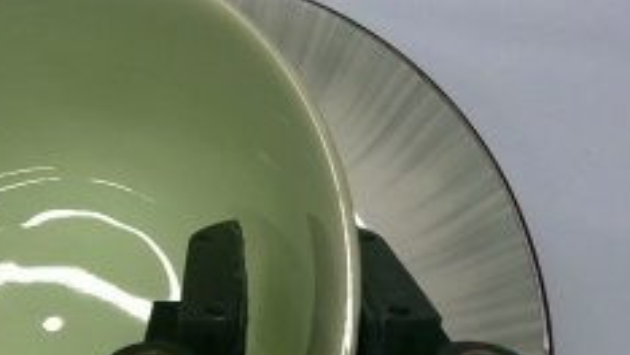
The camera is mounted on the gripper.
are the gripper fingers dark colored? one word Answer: Yes
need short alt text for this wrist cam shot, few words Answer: Gripper straddling a green bowl's rim
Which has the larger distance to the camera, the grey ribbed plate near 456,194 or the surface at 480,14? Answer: the surface at 480,14
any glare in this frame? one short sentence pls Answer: Yes, there are bright white reflections on the glossy green surface at the lower left.
